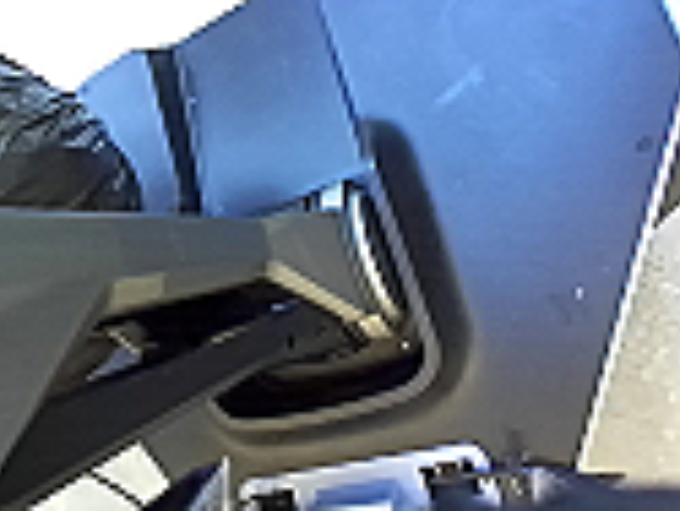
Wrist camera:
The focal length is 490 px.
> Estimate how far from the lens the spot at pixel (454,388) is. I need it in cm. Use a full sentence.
The spot at pixel (454,388) sits 37.0 centimeters from the camera.
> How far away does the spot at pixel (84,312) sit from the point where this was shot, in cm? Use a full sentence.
Seen from the camera, the spot at pixel (84,312) lies at a depth of 14.0 centimeters.
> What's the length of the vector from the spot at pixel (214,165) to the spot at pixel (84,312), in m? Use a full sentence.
From the spot at pixel (214,165) to the spot at pixel (84,312) it is 0.382 meters.
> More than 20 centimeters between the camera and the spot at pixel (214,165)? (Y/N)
Y
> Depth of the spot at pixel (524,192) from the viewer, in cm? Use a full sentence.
The camera is separated from the spot at pixel (524,192) by 36.7 centimeters.
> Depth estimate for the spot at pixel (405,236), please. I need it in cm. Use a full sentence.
Looking through the camera, the spot at pixel (405,236) is about 38.9 centimeters away.
